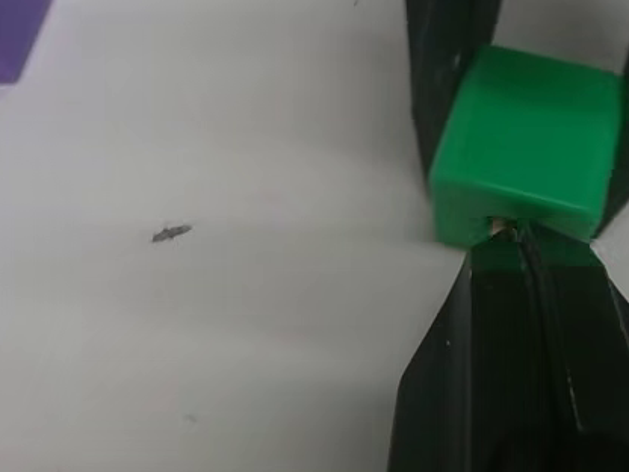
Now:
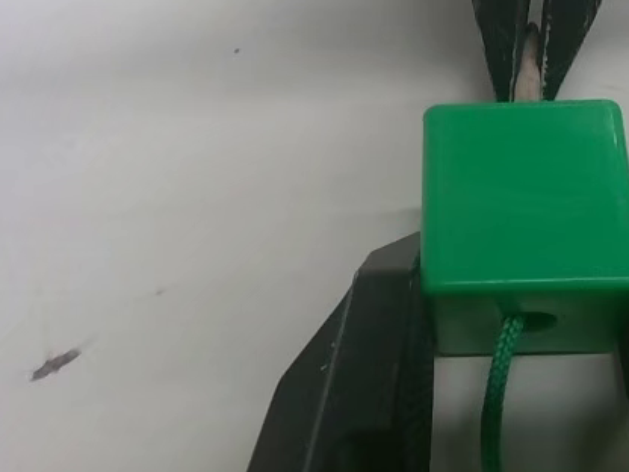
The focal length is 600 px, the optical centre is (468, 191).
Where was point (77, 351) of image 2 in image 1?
[189, 227]
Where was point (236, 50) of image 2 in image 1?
[356, 2]
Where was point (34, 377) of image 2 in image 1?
[153, 239]
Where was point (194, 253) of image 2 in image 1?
[295, 169]
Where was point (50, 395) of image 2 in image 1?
[163, 258]
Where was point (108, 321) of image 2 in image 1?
[216, 209]
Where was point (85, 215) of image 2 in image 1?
[208, 118]
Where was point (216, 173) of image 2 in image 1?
[323, 106]
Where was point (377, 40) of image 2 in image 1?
hidden
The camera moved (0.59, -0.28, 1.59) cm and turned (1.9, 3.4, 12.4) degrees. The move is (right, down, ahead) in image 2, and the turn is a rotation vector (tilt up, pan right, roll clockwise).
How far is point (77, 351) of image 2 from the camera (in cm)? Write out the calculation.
Match in image 1: (189, 227)
Lens distortion: small
Corrected for the turn = (189, 227) rotated by (-1.9, -3.4, -12.4) degrees = (160, 313)
Shift in x = 160 - 77 = 83 px
Pixels from centre = 160 - 468 = -308 px
Depth = (focal length * move right - pixels from centre * move ahead) / shift = (600 * 0.59 - (-308) * 1.59) / 83 = (354 - (-489.72)) / 83 = 843.72 / 83 = 10.2 cm
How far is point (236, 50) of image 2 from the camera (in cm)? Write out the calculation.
Match in image 1: (356, 2)
Lens distortion: small
Corrected for the turn = (356, 2) rotated by (-1.9, -3.4, -12.4) degrees = (284, 53)
Shift in x = 284 - 236 = 48 px
Pixels from centre = 284 - 468 = -184 px
Depth = (focal length * move right - pixels from centre * move ahead) / shift = (600 * 0.59 - (-184) * 1.59) / 48 = (354 - (-292.56)) / 48 = 646.56 / 48 = 13.5 cm
